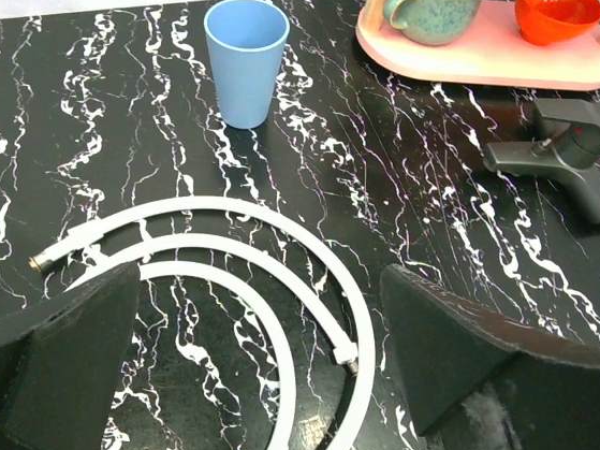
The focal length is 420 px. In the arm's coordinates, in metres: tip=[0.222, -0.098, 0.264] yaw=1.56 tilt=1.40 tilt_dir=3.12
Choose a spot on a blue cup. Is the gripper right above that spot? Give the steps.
Blue cup: at (246, 28)
Going straight down, the gripper lands at: (243, 388)
Gap right in the image ~ -0.011 m
Gap up in the image ~ 0.363 m
Image right, in the arm's axes = (cos(yaw), sin(yaw)) = (cos(1.56), sin(1.56)) = (0.011, 1.000)
Image up, in the arm's axes = (-sin(yaw), cos(yaw)) = (-1.000, 0.011)
Move = gap right * image right + gap up * image up = -0.011 * (0.011, 1.000) + 0.363 * (-1.000, 0.011) = (-0.363, -0.007) m
Goal = tip + move = (0.222, -0.098) + (-0.363, -0.007) = (-0.141, -0.105) m
Length of the move = sqrt((-0.363)**2 + (-0.007)**2) = 0.363 m
Lined up (within 0.02 m)? 0.363 >= 0.02, so no
